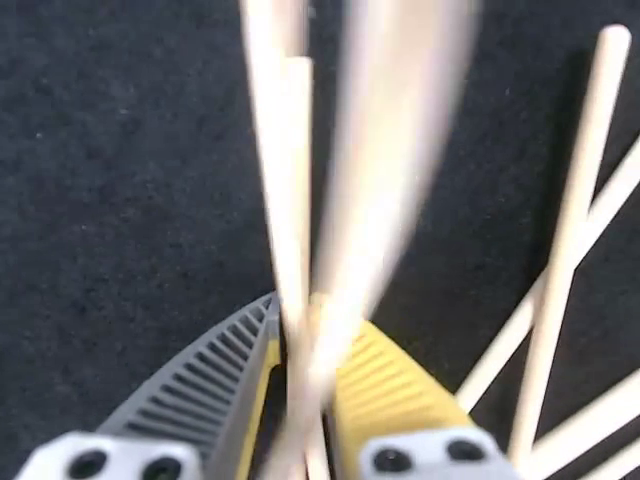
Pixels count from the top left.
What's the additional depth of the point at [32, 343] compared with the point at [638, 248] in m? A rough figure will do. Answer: 0.03
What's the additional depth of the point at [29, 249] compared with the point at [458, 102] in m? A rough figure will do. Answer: 0.02
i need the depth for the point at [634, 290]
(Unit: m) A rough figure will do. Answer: 0.12
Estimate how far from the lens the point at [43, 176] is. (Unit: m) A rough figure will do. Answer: 0.12
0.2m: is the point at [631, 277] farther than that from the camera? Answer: no
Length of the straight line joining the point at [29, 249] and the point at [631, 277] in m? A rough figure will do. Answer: 0.16
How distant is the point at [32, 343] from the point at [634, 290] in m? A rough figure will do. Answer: 0.17
